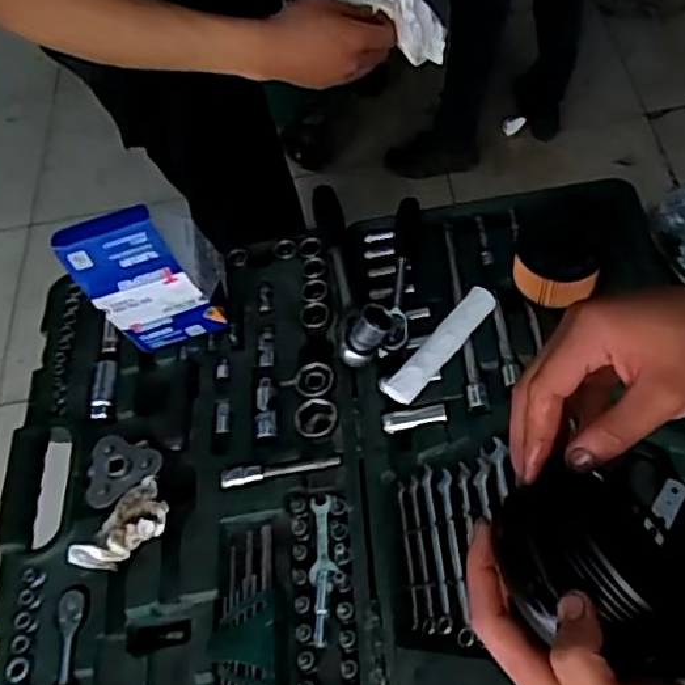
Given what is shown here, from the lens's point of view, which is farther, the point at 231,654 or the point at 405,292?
the point at 405,292

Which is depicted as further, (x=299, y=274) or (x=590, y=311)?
(x=299, y=274)

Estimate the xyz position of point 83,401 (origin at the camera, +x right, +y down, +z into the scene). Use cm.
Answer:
(-26.0, 6.2, 82.8)

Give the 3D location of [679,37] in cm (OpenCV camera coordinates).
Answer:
(107.7, -97.2, 225.5)

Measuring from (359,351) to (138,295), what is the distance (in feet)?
0.721

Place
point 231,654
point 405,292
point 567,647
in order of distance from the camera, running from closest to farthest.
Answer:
point 567,647 → point 231,654 → point 405,292

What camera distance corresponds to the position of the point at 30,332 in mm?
2056

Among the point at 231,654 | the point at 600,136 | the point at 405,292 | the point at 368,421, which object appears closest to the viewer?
the point at 231,654

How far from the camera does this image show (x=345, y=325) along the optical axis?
2.523ft

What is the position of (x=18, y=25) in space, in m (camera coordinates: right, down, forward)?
(-0.280, -0.283, 0.733)

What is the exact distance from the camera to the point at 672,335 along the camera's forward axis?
13.80 inches

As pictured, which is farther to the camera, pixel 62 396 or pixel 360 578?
pixel 62 396

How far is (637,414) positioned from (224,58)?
0.538 metres

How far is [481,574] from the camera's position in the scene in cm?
37.3

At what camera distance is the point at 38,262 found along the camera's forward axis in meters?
2.155

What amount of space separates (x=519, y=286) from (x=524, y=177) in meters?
1.480

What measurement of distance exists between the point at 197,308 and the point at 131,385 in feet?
0.376

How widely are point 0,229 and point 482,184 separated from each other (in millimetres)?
1369

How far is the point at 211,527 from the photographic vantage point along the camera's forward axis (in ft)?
2.341

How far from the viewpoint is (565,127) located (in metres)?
2.163

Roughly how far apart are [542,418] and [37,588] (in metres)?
0.542

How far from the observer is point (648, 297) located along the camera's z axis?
364 mm

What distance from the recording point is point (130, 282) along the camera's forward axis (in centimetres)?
75.2
